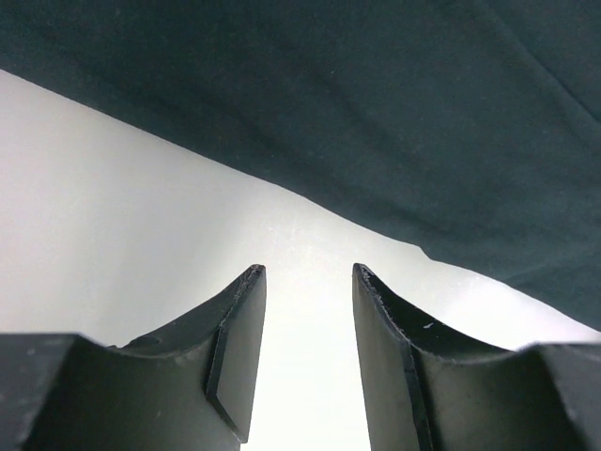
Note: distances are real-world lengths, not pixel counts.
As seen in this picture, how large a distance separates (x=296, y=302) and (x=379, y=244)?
0.07 m

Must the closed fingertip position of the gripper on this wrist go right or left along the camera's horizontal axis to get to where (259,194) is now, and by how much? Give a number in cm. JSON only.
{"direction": "left", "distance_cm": 2.8}

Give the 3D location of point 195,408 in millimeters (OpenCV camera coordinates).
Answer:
(-19, 32, 63)

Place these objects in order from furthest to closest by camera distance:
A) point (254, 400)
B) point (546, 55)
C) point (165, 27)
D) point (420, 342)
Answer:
point (254, 400)
point (546, 55)
point (165, 27)
point (420, 342)

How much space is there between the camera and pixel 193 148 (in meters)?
0.19

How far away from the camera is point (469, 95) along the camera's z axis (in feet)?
0.69

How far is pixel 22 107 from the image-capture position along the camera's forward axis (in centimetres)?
16.8

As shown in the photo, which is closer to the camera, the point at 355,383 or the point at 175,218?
the point at 175,218

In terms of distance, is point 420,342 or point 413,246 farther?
point 413,246

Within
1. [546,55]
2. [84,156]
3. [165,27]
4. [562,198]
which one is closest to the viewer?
[165,27]

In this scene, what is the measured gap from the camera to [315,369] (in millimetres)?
305

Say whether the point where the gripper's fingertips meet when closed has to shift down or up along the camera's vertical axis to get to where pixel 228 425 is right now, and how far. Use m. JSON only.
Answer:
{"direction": "down", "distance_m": 0.028}

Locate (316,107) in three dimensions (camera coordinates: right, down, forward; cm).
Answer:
(0.6, -6.3, 19.4)

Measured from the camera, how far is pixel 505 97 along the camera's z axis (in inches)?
8.42

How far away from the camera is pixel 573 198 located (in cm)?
26.1

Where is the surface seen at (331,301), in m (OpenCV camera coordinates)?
(0.020, 0.055, 0.270)

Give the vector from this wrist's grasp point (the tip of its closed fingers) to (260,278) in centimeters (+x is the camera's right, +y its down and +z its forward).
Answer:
(-1.7, 0.0, -1.5)

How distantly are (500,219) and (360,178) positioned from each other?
114 millimetres

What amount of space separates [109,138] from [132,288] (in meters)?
0.10

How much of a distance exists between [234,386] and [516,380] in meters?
0.07

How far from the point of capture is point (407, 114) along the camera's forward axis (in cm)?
20.7

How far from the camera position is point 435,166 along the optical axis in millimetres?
228

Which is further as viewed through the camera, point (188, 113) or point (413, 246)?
point (413, 246)

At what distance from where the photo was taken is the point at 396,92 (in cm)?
20.0

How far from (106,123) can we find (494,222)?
248mm

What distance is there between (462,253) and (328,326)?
0.11 m

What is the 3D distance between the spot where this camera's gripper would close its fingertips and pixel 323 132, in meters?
0.09
